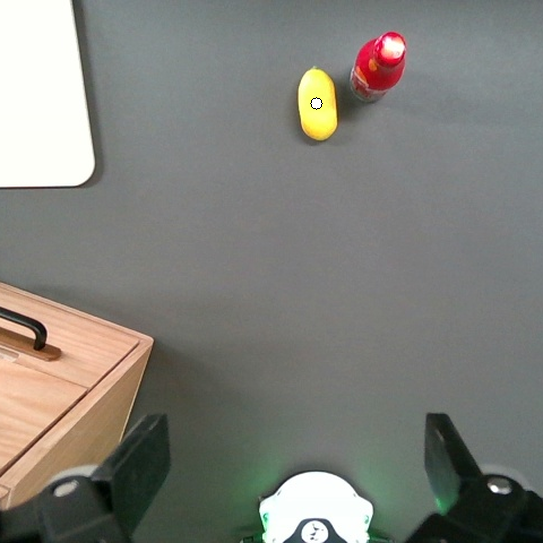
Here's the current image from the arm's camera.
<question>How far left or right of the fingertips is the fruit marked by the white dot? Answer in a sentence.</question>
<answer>Laterally, the fruit marked by the white dot lies away from the gripper tips by 0.4cm right.</answer>
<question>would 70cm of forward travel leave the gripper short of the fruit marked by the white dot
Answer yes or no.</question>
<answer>No.</answer>
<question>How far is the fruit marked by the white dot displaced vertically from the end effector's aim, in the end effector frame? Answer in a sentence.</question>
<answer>On the wrist cam picture, the fruit marked by the white dot is away from where the fingers aim, vertically, by 20.5cm up.</answer>
